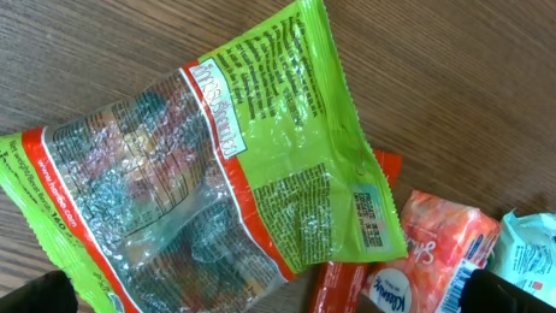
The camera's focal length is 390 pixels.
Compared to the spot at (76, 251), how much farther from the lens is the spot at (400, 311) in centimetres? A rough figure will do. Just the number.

4

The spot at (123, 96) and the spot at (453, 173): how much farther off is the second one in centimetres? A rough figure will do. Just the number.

7

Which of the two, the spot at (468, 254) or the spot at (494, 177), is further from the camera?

spot at (494, 177)

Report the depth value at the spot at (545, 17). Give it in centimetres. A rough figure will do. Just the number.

27

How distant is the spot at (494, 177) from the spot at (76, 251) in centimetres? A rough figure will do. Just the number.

26

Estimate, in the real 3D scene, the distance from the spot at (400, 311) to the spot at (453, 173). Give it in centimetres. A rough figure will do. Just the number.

10

